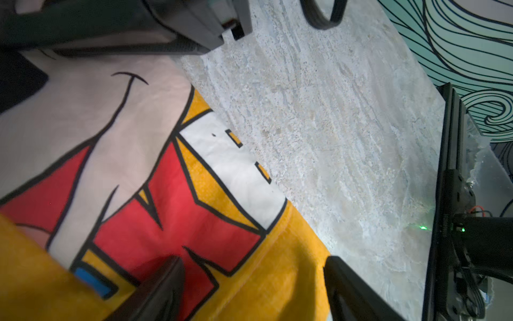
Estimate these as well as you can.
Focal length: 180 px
The camera is separated from the printed cloth at pixel column 194, row 194 by 10.1 centimeters.
The in-plane displacement between the gripper axis and the printed cloth at pixel column 194, row 194 amounts to 3.4 centimeters left and 2.7 centimeters up.
